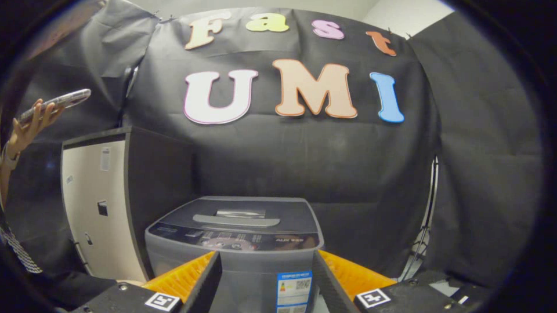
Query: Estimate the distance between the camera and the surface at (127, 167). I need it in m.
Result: 0.273
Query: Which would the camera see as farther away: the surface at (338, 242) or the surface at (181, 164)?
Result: surface at (338, 242)
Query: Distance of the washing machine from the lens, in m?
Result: 0.259
